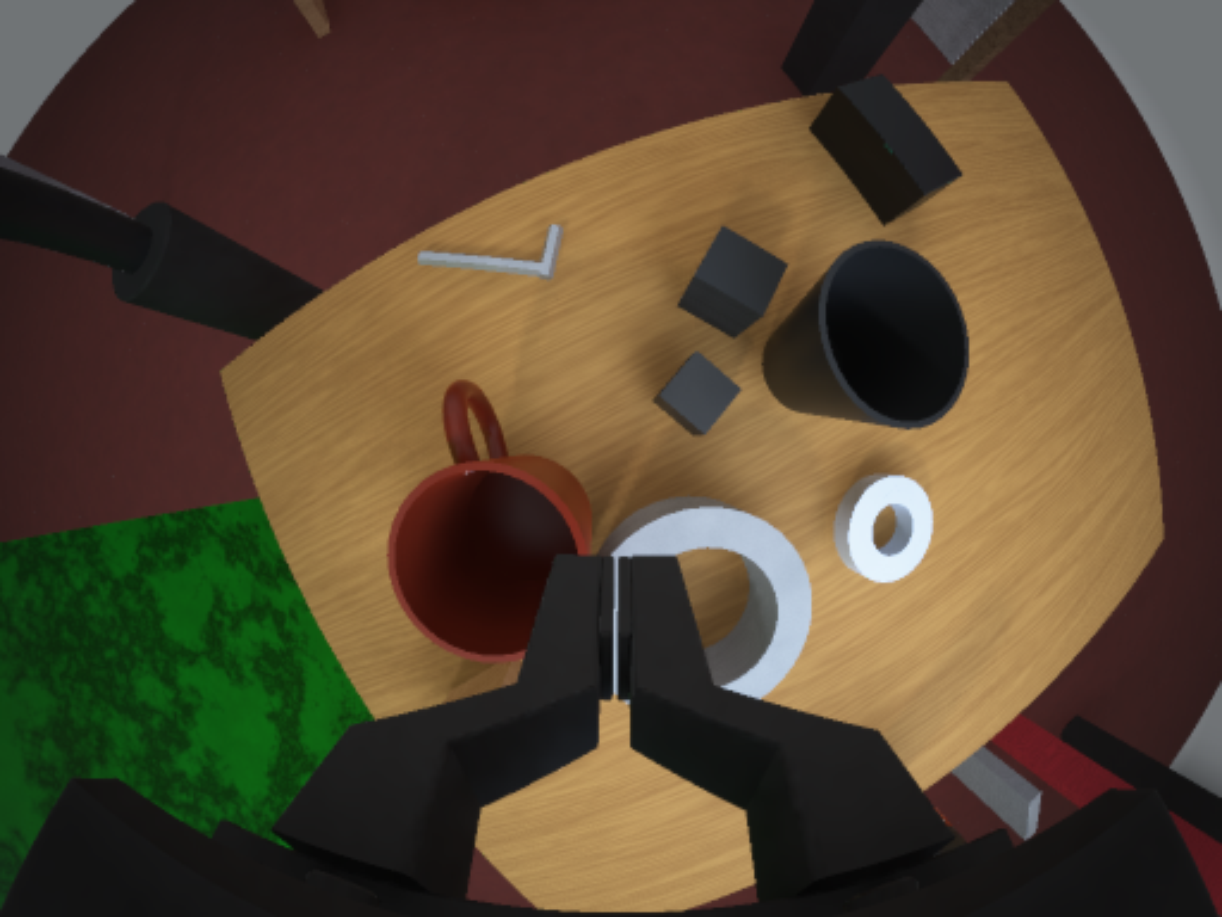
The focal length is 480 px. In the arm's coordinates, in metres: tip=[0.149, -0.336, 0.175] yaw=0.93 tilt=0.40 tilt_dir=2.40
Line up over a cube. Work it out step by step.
Cube: at (698, 395)
Where the gripper would land: (603, 490)
Offset right in the picture ≈ 0.045 m
Offset up in the picture ≈ 0.050 m
Picture right, in the arm's axes = (cos(yaw), sin(yaw)) = (cos(0.93), sin(0.93)) = (0.598, 0.802)
Picture up, in the arm's axes = (-sin(yaw), cos(yaw)) = (-0.802, 0.598)
Move = offset right × picture right + offset up × picture up = 0.045 × (0.598, 0.802) + 0.050 × (-0.802, 0.598) = (-0.013, 0.066) m
Target = tip + move = (0.149, -0.336) + (-0.013, 0.066) = (0.136, -0.270) m
Length of the move = √((-0.013)² + 0.066²) = 0.067 m
Lined up already (within 0.02 m)? 0.067 ≥ 0.02, so no
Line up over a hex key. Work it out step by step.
Hex key: at (502, 263)
Where the gripper would land: (603, 490)
Offset right in the picture ≈ -0.058 m
Offset up in the picture ≈ 0.128 m
Picture right, in the arm's axes = (cos(yaw), sin(yaw)) = (cos(0.93), sin(0.93)) = (0.598, 0.802)
Picture up, in the arm's axes = (-sin(yaw), cos(yaw)) = (-0.802, 0.598)
Move = offset right × picture right + offset up × picture up = -0.058 × (0.598, 0.802) + 0.128 × (-0.802, 0.598) = (-0.137, 0.030) m
Target = tip + move = (0.149, -0.336) + (-0.137, 0.030) = (0.012, -0.306) m
Length of the move = √((-0.137)² + 0.030²) = 0.140 m
Lined up already (within 0.02 m)? 0.140 ≥ 0.02, so no
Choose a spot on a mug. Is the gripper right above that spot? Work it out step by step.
Mug: at (488, 540)
Where the gripper would land: (603, 490)
Offset right in the picture ≈ -0.065 m
Offset up in the picture ≈ -0.028 m
Picture right, in the arm's axes = (cos(yaw), sin(yaw)) = (cos(0.93), sin(0.93)) = (0.598, 0.802)
Picture up, in the arm's axes = (-sin(yaw), cos(yaw)) = (-0.802, 0.598)
Move = offset right × picture right + offset up × picture up = -0.065 × (0.598, 0.802) + (-0.028) × (-0.802, 0.598) = (-0.016, -0.069) m
Target = tip + move = (0.149, -0.336) + (-0.016, -0.069) = (0.133, -0.405) m
Length of the move = √((-0.016)² + (-0.069)²) = 0.071 m
Lined up (within 0.02 m)? 0.071 ≥ 0.02, so no
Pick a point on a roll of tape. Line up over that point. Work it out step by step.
Roll of tape: at (764, 612)
Where the gripper would land: (603, 490)
Offset right in the picture ≈ 0.084 m
Offset up in the picture ≈ -0.063 m
Picture right, in the arm's axes = (cos(yaw), sin(yaw)) = (cos(0.93), sin(0.93)) = (0.598, 0.802)
Picture up, in the arm's axes = (-sin(yaw), cos(yaw)) = (-0.802, 0.598)
Move = offset right × picture right + offset up × picture up = 0.084 × (0.598, 0.802) + (-0.063) × (-0.802, 0.598) = (0.101, 0.030) m
Target = tip + move = (0.149, -0.336) + (0.101, 0.030) = (0.250, -0.306) m
Length of the move = √(0.101² + 0.030²) = 0.105 m
Lined up already (within 0.02 m)? 0.105 ≥ 0.02, so no
